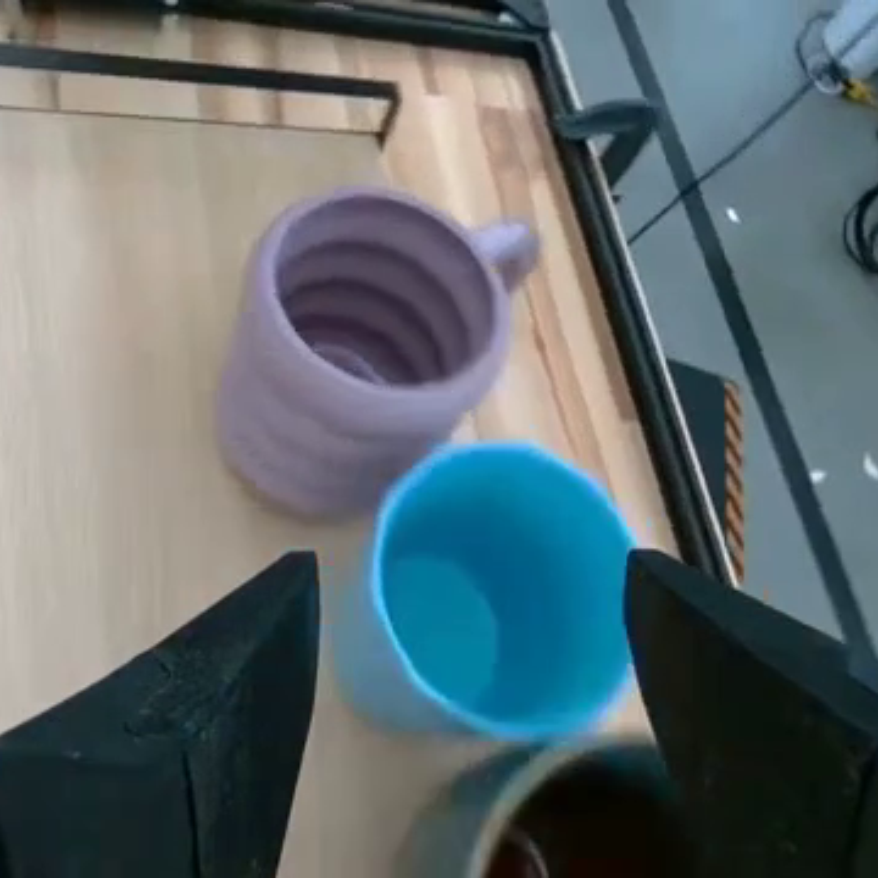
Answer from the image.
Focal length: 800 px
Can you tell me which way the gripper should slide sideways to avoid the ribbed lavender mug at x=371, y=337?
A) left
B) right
B
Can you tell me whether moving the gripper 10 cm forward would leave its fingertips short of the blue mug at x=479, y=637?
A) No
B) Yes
B
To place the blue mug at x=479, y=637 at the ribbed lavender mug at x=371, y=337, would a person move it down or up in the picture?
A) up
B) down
A
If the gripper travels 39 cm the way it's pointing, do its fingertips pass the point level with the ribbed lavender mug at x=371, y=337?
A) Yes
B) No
A
